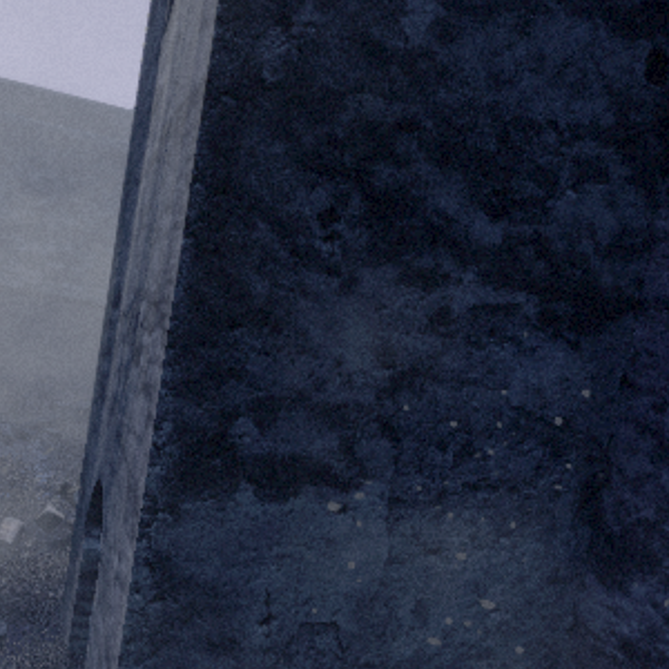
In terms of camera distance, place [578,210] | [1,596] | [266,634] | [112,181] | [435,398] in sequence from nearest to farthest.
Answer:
[266,634], [435,398], [578,210], [1,596], [112,181]

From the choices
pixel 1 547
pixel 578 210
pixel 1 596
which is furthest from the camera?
pixel 1 547

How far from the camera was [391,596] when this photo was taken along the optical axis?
11.3 ft

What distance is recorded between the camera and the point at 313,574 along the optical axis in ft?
10.8

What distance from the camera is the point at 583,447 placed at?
151 inches

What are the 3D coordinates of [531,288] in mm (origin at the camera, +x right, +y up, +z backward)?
(968, 211, -3669)

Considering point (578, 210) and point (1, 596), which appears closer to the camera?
point (578, 210)

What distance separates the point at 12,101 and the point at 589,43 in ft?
130

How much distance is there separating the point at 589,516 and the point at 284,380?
1.91 metres

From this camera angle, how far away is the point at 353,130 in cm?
326

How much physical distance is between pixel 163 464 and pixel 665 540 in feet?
7.93

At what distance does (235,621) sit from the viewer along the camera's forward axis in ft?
10.3

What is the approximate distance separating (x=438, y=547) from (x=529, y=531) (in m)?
0.54

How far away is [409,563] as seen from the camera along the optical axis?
11.4ft

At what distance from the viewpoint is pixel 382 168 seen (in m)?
3.33

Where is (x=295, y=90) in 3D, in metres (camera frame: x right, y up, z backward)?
(-0.18, 1.03, -3.15)

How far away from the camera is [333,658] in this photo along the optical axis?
11.0ft

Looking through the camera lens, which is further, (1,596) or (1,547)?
(1,547)

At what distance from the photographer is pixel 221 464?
3.09 meters

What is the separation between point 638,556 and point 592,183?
1.88 meters

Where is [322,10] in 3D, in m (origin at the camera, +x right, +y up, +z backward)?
(-0.07, 1.37, -3.19)

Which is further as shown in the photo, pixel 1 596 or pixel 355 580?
pixel 1 596

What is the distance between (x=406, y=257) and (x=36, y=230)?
72.9ft
